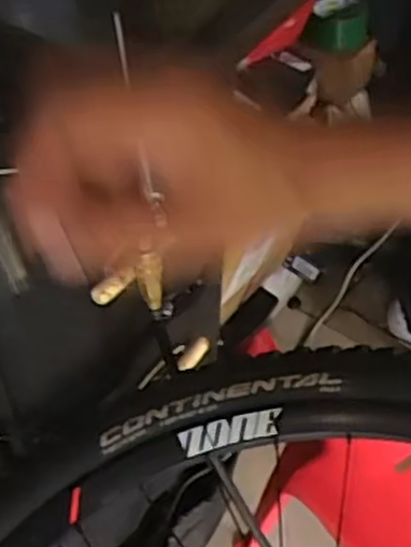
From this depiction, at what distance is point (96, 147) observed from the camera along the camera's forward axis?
298 mm

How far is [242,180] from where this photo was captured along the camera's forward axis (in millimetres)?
314

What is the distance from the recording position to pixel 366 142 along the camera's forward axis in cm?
33.4

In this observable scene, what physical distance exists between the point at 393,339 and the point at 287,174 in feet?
4.009

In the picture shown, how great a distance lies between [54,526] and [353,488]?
16.33 inches

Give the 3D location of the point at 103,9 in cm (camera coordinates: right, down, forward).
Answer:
(-8.7, -22.4, 69.3)

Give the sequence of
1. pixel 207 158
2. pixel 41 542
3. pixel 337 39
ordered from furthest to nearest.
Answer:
1. pixel 337 39
2. pixel 41 542
3. pixel 207 158

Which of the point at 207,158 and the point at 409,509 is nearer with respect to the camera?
the point at 207,158

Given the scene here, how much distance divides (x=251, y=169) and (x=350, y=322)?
118.9 cm

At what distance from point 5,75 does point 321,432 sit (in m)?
0.357

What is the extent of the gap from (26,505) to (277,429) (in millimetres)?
204

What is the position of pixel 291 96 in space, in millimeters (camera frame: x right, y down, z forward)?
(111, -227, 1041)

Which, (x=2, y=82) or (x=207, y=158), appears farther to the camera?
(x=2, y=82)

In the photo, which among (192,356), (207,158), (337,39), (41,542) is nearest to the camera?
(207,158)

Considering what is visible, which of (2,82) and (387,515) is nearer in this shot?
(2,82)

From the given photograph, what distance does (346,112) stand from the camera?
1338 millimetres

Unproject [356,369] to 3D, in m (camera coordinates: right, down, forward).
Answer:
(0.120, 0.076, 0.610)

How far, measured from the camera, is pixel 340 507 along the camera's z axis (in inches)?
33.70

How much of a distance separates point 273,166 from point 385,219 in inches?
2.91

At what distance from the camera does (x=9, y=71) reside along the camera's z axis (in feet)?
1.883

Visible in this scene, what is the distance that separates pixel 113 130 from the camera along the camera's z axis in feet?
0.965

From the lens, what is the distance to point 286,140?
0.318m

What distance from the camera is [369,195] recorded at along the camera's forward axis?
13.67 inches
